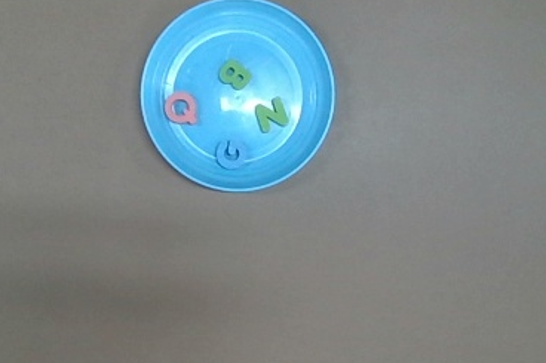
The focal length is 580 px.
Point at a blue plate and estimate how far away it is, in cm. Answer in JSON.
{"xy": [238, 82], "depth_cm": 60.2}
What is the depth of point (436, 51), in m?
0.608
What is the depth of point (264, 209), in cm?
61.6
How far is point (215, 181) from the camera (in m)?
0.595
